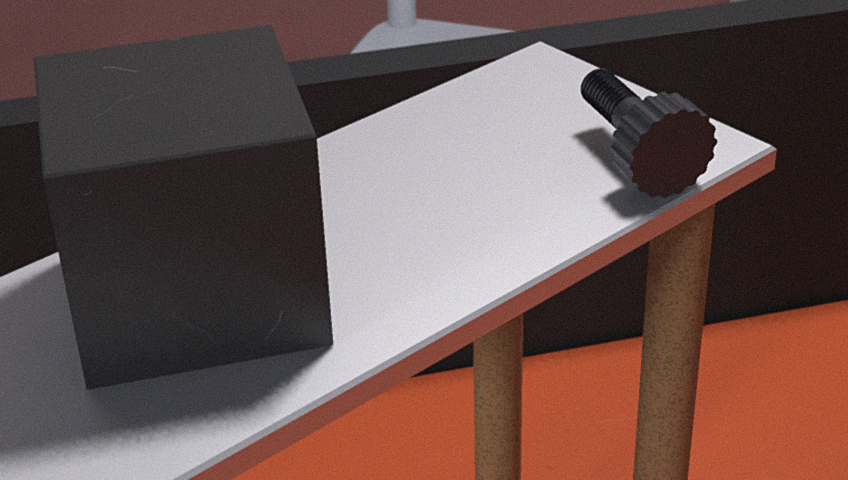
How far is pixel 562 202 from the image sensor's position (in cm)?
35.2

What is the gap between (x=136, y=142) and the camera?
0.28 meters

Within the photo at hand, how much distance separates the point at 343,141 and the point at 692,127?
0.303 feet

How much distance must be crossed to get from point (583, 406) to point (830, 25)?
182mm

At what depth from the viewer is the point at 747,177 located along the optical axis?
368 millimetres

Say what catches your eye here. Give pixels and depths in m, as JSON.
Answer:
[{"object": "cube", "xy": [184, 204], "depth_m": 0.279}]

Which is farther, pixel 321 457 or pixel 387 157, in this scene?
pixel 321 457

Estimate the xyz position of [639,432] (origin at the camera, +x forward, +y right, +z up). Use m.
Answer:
(0.409, 0.061, -0.055)

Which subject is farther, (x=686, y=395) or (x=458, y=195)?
(x=686, y=395)

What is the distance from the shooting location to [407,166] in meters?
0.37

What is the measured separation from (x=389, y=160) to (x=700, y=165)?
0.08 m

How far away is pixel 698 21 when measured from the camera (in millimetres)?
565

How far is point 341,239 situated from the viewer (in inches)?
13.44

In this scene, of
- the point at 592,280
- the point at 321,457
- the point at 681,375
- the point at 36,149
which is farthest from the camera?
the point at 592,280

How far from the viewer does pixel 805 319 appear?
639mm

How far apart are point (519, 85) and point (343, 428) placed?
0.748 ft

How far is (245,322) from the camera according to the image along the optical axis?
298mm

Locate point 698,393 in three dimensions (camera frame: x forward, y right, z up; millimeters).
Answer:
(599, 114, -64)
